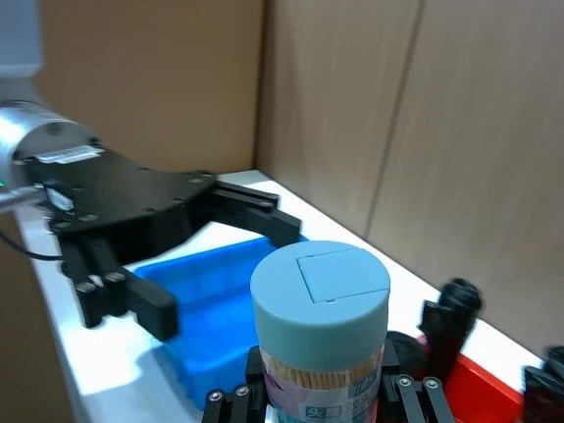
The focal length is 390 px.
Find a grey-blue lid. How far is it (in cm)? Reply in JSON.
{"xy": [319, 291], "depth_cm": 12.1}
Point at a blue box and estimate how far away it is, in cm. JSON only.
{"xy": [208, 282], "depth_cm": 50.7}
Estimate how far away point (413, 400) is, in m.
0.132
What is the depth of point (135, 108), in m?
0.721
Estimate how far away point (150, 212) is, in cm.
17.6
